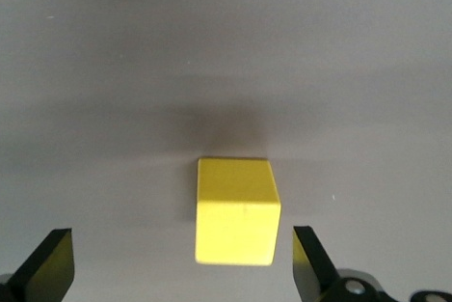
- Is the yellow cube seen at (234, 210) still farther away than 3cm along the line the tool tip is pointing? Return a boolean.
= True
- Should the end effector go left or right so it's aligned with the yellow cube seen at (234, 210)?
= right
